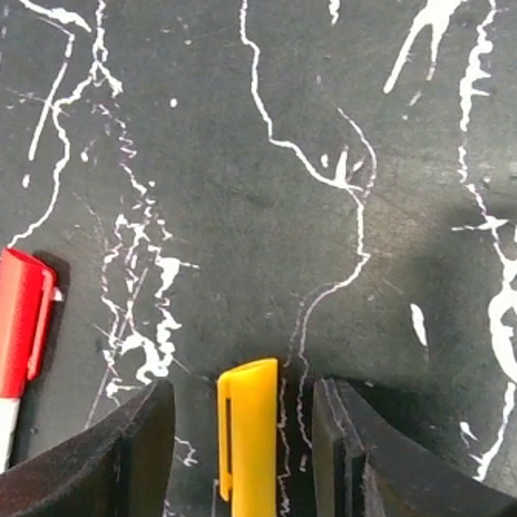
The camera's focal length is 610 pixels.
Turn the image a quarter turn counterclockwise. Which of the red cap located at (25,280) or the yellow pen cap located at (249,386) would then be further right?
The yellow pen cap

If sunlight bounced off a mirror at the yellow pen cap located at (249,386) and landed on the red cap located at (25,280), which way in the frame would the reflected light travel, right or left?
Left

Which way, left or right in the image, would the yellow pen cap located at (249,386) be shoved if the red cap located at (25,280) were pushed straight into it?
Right

